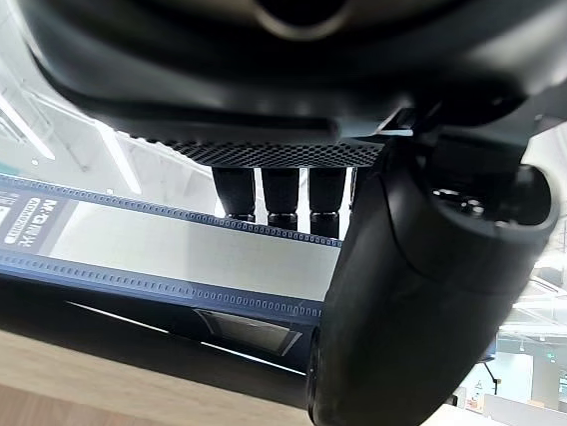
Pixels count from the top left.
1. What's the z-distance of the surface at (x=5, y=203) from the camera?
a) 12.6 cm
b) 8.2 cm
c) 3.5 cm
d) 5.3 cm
a
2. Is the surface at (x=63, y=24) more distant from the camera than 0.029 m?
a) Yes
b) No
a
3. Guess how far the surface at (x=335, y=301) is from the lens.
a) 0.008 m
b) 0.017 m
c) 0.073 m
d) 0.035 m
c
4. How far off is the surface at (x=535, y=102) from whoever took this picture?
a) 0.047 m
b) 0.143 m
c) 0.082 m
a
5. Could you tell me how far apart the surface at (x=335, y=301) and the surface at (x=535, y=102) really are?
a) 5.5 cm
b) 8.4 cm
a
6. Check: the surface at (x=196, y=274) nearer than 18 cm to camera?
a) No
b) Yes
b
